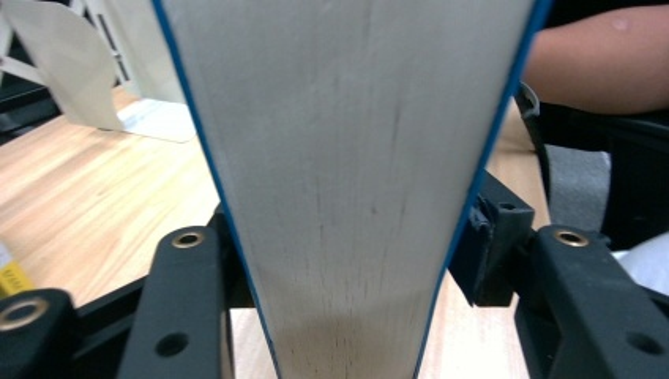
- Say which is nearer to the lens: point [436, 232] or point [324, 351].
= point [436, 232]
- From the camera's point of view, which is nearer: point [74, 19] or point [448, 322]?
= point [448, 322]
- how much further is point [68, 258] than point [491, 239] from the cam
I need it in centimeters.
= 20
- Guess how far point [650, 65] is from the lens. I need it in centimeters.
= 34
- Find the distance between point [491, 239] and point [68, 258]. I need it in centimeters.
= 32
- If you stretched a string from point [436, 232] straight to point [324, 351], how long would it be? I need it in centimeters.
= 5
